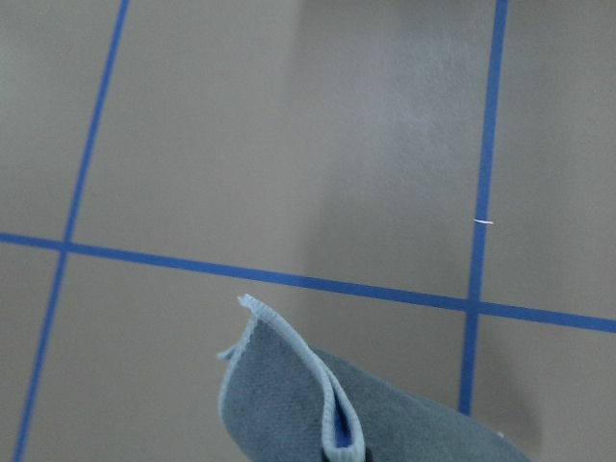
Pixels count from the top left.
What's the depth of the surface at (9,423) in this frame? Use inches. Its depth is about 18 inches.
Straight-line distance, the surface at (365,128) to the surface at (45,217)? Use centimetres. The distance is about 36 centimetres.
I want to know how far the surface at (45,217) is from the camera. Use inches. Looks like 19 inches.
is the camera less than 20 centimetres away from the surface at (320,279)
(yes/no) no
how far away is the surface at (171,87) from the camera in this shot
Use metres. Close to 0.49 metres.
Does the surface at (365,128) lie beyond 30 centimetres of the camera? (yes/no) yes
